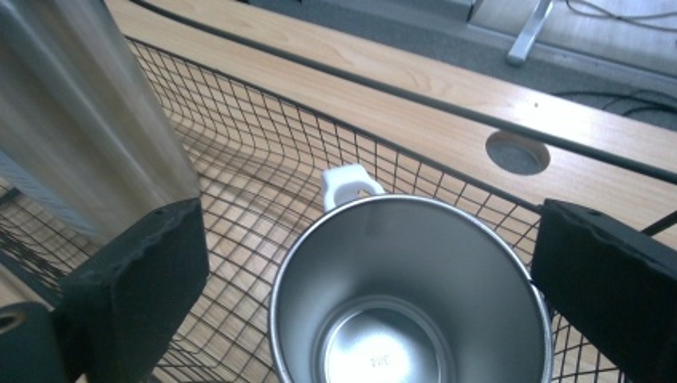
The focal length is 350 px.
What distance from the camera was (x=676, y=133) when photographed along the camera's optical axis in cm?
29.2

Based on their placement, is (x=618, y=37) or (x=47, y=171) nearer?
(x=47, y=171)

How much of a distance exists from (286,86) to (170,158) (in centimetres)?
15.5

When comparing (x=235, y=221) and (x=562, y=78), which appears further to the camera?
(x=562, y=78)

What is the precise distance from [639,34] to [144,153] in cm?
207.6

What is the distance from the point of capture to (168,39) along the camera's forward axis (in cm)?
39.1

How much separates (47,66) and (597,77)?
1.731 metres

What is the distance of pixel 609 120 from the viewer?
11.89 inches

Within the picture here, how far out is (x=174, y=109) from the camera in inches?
12.62

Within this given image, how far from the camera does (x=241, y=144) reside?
29.3 cm

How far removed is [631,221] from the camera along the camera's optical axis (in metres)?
0.243

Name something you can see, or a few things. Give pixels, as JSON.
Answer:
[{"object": "steel mug", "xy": [411, 291]}]

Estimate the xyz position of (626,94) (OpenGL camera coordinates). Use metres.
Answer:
(1.094, 0.365, -1.305)

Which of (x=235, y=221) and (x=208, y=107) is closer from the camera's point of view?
(x=235, y=221)

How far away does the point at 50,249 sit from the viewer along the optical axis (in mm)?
239

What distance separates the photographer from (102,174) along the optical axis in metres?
0.182

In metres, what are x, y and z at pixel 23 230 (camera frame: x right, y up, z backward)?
(-0.227, -0.029, -0.249)

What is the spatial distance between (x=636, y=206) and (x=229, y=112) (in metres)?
0.333
